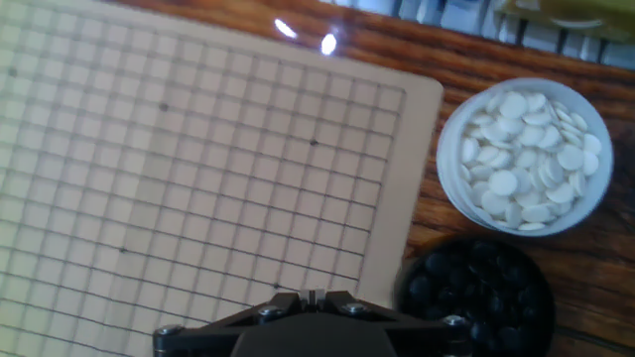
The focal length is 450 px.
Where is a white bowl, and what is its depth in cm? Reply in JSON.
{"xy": [525, 154], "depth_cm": 37.0}
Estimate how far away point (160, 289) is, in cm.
39.8
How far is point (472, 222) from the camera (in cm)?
40.6
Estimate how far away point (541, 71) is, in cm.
41.5
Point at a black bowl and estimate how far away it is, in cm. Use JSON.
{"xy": [476, 297], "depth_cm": 36.8}
